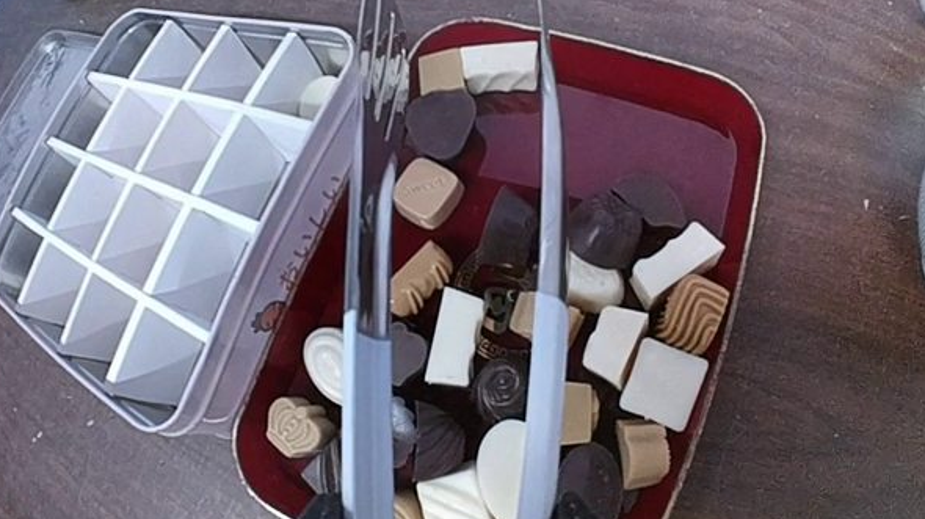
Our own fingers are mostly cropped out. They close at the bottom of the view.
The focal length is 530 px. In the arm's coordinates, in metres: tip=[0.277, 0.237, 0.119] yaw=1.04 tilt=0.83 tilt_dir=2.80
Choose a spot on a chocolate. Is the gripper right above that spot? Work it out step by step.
Chocolate: at (604, 225)
Spot straight below the gripper: (499, 484)
Gap right in the image ≈ 0.043 m
Gap up in the image ≈ 0.088 m
Image right, in the arm's axes = (cos(yaw), sin(yaw)) = (cos(1.04), sin(1.04)) = (0.506, 0.862)
Image up, in the arm's axes = (-sin(yaw), cos(yaw)) = (-0.862, 0.506)
Move = gap right × image right + gap up × image up = 0.043 × (0.506, 0.862) + 0.088 × (-0.862, 0.506) = (-0.054, 0.082) m
Target = tip + move = (0.277, 0.237) + (-0.054, 0.082) = (0.223, 0.319) m
Length of the move = √((-0.054)² + 0.082²) = 0.098 m
Lined up (within 0.02 m)? 0.098 ≥ 0.02, so no
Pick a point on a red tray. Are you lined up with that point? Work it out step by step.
Red tray: at (642, 115)
Spot straight below the gripper: (499, 484)
Gap right in the image ≈ 0.073 m
Gap up in the image ≈ 0.152 m
Image right, in the arm's axes = (cos(yaw), sin(yaw)) = (cos(1.04), sin(1.04)) = (0.506, 0.862)
Image up, in the arm's axes = (-sin(yaw), cos(yaw)) = (-0.862, 0.506)
Move = gap right × image right + gap up × image up = 0.073 × (0.506, 0.862) + 0.152 × (-0.862, 0.506) = (-0.094, 0.140) m
Target = tip + move = (0.277, 0.237) + (-0.094, 0.140) = (0.183, 0.377) m
Length of the move = √((-0.094)² + 0.140²) = 0.169 m
Lined up (within 0.02 m)? 0.169 ≥ 0.02, so no
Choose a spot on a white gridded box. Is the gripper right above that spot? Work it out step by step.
White gridded box: at (177, 151)
Spot straight below the gripper: (499, 484)
Gap right in the image ≈ -0.143 m
Gap up in the image ≈ 0.143 m
Image right, in the arm's axes = (cos(yaw), sin(yaw)) = (cos(1.04), sin(1.04)) = (0.506, 0.862)
Image up, in the arm's axes = (-sin(yaw), cos(yaw)) = (-0.862, 0.506)
Move = gap right × image right + gap up × image up = -0.143 × (0.506, 0.862) + 0.143 × (-0.862, 0.506) = (-0.196, -0.051) m
Target = tip + move = (0.277, 0.237) + (-0.196, -0.051) = (0.081, 0.186) m
Length of the move = √((-0.196)² + (-0.051)²) = 0.203 m
Lined up (within 0.02 m)? 0.203 ≥ 0.02, so no
